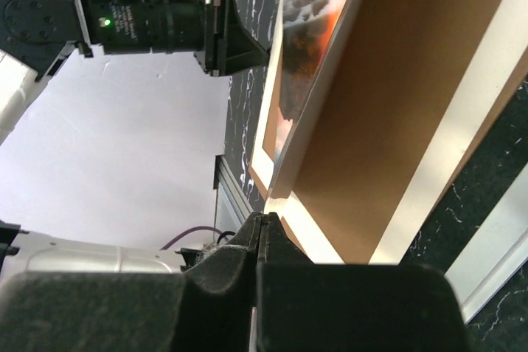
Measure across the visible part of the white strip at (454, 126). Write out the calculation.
Real size ≈ 2.3 cm
Edge pixels: (441, 119), (473, 137)
Apparent size = √((473 - 441)² + (137 - 119)²) = 37 px
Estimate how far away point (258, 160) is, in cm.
50.4
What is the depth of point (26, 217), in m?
0.614
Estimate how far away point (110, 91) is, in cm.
54.9
